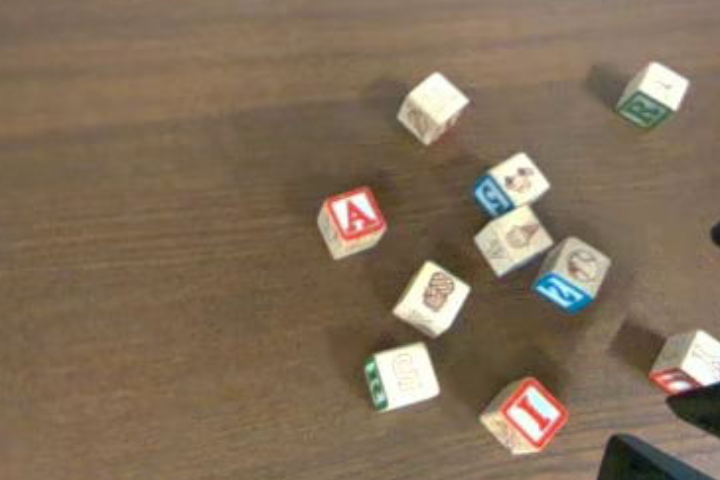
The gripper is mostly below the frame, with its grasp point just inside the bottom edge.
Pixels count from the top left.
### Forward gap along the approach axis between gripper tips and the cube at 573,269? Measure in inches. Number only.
10.9

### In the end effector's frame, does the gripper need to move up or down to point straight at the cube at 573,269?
down

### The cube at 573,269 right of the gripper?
yes

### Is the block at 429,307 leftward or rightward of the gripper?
right

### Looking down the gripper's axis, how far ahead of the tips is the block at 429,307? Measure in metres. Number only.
0.251

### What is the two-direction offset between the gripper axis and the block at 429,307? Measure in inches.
right 3.3; down 4.8

